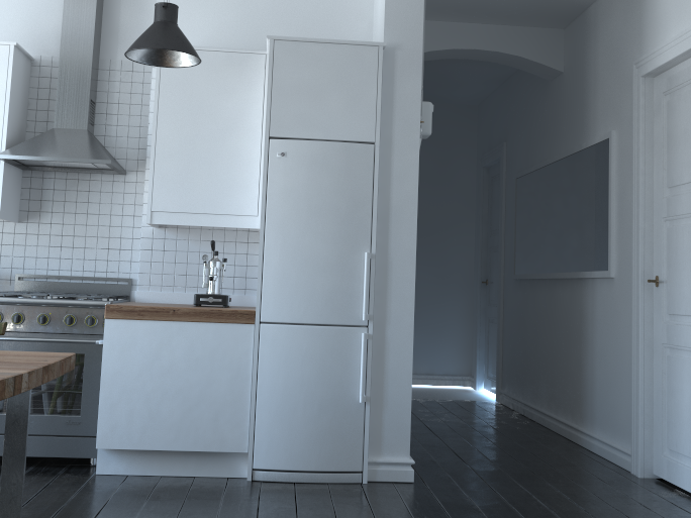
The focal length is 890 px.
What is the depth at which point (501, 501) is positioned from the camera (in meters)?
4.50

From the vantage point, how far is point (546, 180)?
7.17 metres

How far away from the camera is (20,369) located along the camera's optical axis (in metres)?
2.95

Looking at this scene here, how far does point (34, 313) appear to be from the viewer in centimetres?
485

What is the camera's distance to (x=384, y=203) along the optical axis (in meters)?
4.89

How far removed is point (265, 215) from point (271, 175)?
0.25 metres

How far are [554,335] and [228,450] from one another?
10.3 feet

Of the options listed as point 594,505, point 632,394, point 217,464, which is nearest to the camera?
point 594,505

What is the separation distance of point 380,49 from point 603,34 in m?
1.99

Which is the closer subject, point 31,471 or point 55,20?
point 31,471

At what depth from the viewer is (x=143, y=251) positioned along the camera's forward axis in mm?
5403

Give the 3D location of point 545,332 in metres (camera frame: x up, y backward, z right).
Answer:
(-0.58, -7.17, 1.59)

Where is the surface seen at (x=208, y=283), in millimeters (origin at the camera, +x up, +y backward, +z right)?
(-136, -5145, -787)

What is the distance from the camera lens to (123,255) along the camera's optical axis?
5535 mm

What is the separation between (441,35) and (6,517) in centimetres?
481

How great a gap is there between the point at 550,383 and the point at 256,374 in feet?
10.1

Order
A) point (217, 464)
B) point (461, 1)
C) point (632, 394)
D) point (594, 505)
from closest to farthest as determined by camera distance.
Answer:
1. point (594, 505)
2. point (217, 464)
3. point (632, 394)
4. point (461, 1)

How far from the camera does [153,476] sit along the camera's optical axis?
15.6 ft

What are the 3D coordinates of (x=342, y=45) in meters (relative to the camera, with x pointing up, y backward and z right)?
(1.17, -4.83, -0.01)

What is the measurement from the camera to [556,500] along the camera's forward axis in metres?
4.57

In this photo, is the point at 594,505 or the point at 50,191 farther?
the point at 50,191

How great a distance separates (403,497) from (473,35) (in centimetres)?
377

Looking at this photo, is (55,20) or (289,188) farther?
(55,20)
